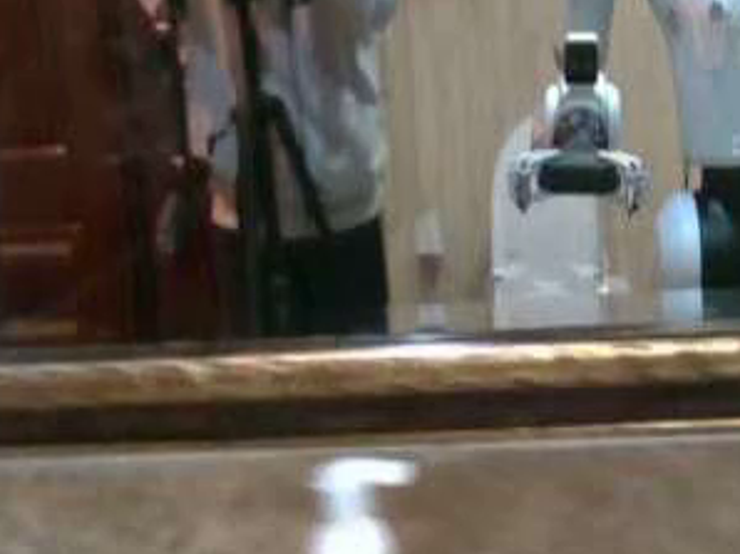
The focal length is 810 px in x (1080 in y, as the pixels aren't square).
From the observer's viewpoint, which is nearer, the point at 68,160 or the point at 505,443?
the point at 505,443

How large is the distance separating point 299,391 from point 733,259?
722 millimetres

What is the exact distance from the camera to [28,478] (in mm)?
576

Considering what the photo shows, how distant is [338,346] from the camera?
51.1cm

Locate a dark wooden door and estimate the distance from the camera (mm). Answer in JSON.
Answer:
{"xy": [16, 53], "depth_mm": 1891}

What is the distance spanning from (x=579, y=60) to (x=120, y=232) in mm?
1294

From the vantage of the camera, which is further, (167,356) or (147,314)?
(147,314)

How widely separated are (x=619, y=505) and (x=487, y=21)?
2.356m

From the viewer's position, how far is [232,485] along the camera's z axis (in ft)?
1.774

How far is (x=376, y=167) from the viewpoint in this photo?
155.2 cm

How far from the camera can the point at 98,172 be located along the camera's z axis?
1.884m

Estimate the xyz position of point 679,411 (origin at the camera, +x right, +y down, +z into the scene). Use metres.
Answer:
(0.188, 0.060, 0.459)

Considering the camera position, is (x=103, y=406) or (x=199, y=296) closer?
(x=103, y=406)

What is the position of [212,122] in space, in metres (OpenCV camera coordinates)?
(-0.271, -0.207, 1.561)

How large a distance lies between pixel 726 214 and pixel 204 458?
2.480 ft

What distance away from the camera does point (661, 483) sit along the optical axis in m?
0.468

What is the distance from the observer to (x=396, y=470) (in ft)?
1.337

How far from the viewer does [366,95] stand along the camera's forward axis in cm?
152.8
